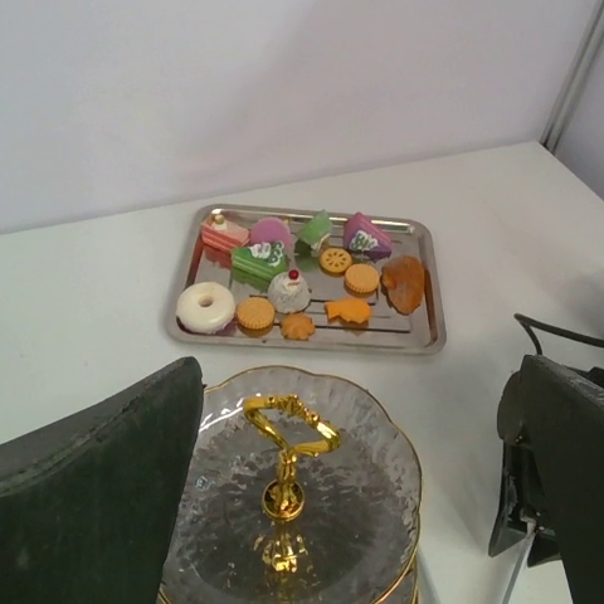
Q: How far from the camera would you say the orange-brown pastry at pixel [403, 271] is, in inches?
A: approx. 29.4 inches
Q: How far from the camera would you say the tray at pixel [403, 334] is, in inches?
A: approx. 27.6 inches
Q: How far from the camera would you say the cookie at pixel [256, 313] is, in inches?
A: approx. 26.6 inches
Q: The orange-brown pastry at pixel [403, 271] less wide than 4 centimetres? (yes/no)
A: no
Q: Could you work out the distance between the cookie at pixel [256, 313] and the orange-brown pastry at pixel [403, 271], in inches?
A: approx. 8.3 inches
